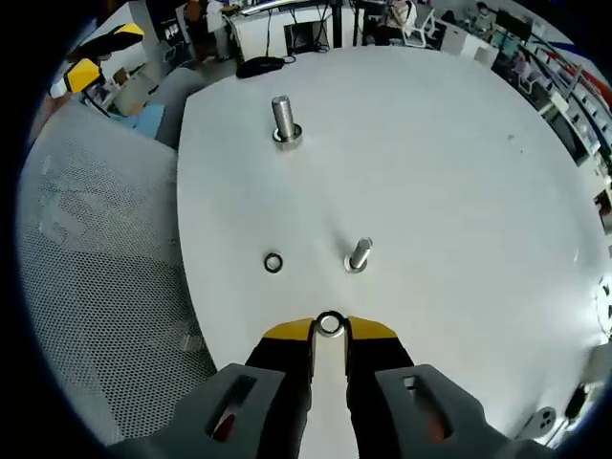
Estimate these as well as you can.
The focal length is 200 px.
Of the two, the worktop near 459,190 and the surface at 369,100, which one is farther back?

surface at 369,100

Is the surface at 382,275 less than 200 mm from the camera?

Yes

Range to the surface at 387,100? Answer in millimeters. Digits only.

266

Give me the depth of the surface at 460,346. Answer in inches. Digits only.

5.4

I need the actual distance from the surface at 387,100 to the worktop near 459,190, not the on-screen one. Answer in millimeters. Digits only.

185

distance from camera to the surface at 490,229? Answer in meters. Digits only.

0.180

